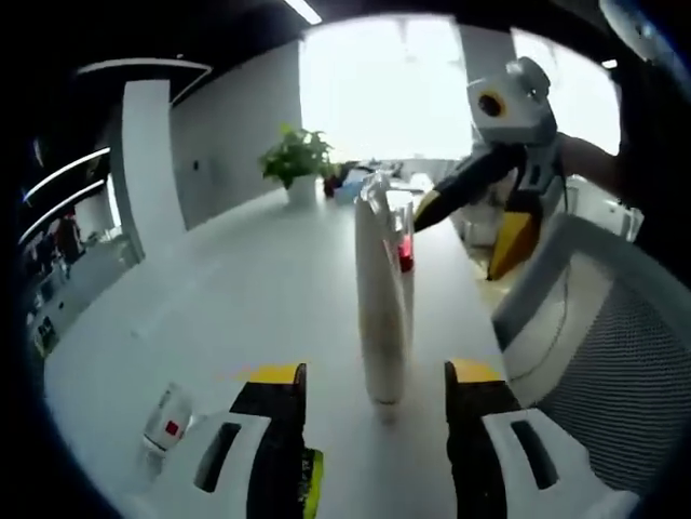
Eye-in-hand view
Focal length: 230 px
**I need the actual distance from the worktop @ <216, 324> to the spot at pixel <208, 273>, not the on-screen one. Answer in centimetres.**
22.4 centimetres

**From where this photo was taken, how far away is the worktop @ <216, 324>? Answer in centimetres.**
28.8 centimetres

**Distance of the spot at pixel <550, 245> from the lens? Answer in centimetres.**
19.6 centimetres

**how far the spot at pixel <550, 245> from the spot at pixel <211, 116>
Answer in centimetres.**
325.7 centimetres

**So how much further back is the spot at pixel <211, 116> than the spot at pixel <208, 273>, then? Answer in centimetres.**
140.9 centimetres

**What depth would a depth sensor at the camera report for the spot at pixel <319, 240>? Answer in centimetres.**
55.1 centimetres

